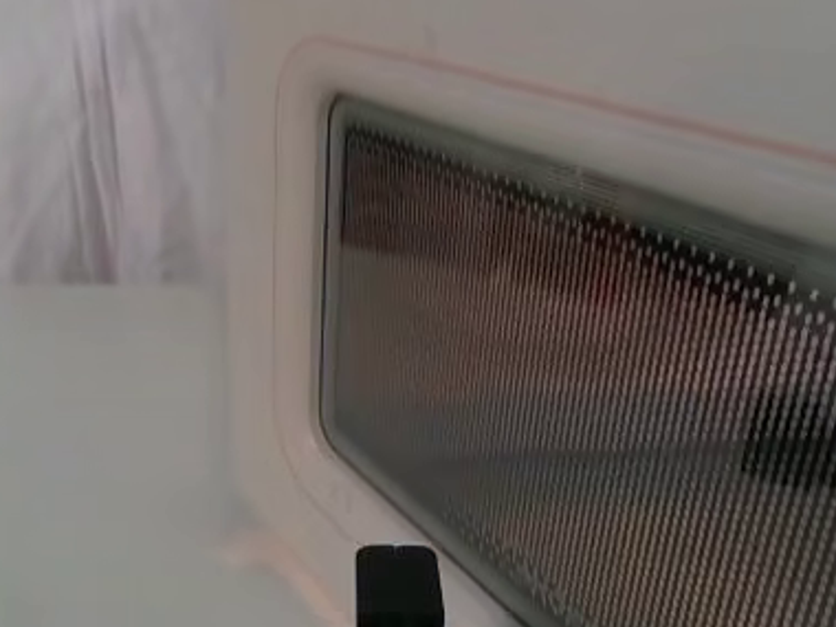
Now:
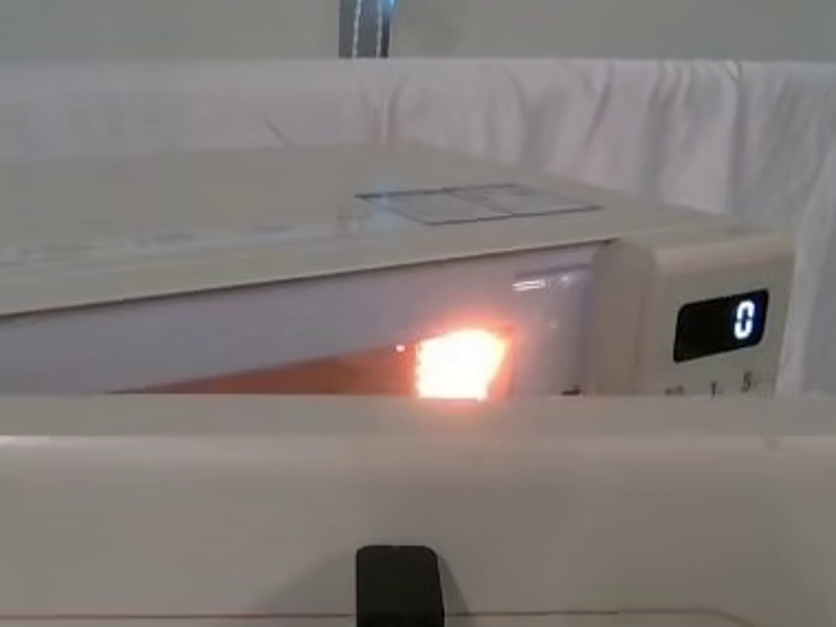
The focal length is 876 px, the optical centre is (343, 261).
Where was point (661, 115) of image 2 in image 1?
out of view
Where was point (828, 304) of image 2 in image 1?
out of view
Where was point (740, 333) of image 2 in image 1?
out of view
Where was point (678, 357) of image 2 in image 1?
out of view
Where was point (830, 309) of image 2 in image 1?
out of view
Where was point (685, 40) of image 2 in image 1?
out of view
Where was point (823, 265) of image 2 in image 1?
out of view
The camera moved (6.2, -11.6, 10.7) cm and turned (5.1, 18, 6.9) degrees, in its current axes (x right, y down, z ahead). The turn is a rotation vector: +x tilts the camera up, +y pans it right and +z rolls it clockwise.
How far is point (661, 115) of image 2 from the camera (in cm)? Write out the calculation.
Match in image 1: out of view, so can't triangulate
Depth ~ 76.7 cm
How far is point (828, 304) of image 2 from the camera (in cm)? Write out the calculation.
Match in image 1: out of view, so can't triangulate
Depth ~ 92.0 cm
